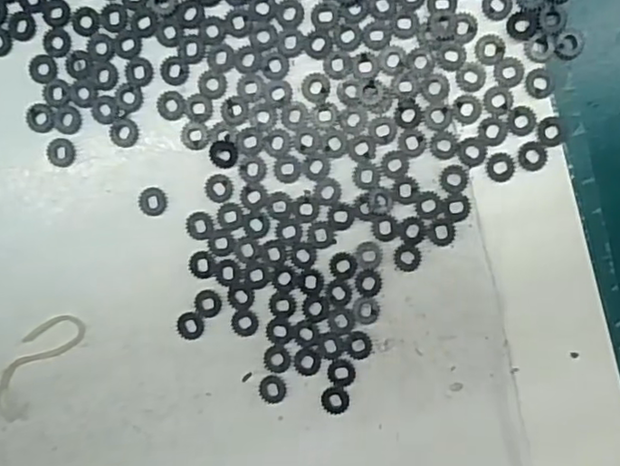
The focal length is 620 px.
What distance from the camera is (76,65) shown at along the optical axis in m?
0.235

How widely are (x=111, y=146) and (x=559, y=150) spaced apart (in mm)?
166

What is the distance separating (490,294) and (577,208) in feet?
0.145

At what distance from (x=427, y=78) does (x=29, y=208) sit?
15.7cm

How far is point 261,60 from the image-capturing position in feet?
0.754

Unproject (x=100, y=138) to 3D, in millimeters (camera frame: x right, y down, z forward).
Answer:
(-79, -36, 238)

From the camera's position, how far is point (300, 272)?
235 mm

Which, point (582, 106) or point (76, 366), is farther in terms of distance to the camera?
point (76, 366)

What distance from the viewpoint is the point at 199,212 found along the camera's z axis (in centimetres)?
23.7

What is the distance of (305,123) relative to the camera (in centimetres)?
23.0

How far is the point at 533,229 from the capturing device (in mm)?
226

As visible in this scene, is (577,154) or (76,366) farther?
(76,366)

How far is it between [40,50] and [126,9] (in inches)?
1.43

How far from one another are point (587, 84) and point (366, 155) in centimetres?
8.4

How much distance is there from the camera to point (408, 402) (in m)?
0.235

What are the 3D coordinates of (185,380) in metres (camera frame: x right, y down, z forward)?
(-0.048, 0.056, 0.241)

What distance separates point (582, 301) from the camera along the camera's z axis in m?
0.227

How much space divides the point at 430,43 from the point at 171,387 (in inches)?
6.33

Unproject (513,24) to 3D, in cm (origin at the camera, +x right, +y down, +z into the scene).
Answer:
(7.3, -7.4, 22.0)

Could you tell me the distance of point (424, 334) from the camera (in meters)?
0.232
